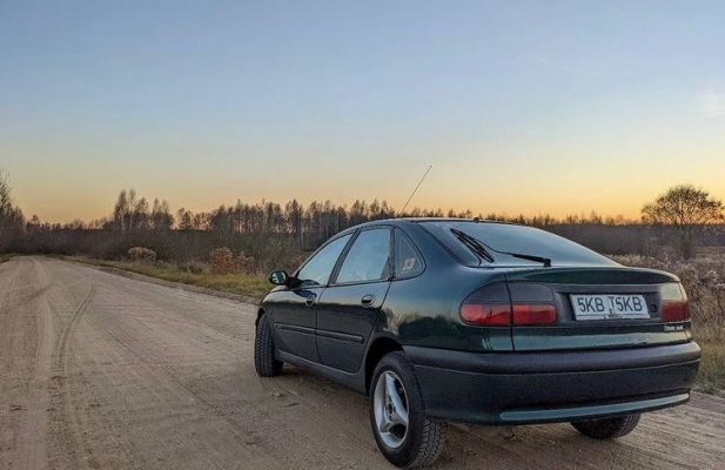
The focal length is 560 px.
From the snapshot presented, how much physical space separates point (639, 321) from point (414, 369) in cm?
132

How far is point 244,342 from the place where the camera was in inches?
324

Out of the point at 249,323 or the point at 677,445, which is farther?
the point at 249,323

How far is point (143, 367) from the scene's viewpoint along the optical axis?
6383 mm

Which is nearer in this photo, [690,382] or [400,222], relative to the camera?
[690,382]

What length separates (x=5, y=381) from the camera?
5754mm

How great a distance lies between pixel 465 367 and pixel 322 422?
6.09 ft

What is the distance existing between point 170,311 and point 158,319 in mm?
1336

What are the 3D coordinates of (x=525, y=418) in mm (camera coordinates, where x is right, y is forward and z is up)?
(839, 2883, -945)

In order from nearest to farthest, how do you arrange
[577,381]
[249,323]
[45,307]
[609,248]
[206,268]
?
[577,381] < [249,323] < [45,307] < [609,248] < [206,268]

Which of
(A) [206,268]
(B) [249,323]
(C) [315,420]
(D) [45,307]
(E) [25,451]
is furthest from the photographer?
(A) [206,268]

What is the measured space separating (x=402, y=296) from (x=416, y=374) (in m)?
0.50

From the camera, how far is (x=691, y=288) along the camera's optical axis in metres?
10.3

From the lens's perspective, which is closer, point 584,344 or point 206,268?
point 584,344

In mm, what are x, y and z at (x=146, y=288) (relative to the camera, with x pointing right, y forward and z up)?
(-7636, 19812, -1888)

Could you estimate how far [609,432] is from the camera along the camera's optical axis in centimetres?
393

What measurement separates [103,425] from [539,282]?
340 centimetres

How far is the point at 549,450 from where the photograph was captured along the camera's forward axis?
375 cm

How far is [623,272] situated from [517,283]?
2.49 ft

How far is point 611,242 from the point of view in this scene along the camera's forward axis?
2650 centimetres

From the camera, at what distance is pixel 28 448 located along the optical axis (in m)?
3.79

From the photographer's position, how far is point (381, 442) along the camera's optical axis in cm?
358

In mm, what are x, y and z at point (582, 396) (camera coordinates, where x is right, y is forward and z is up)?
(1165, 2975, -857)
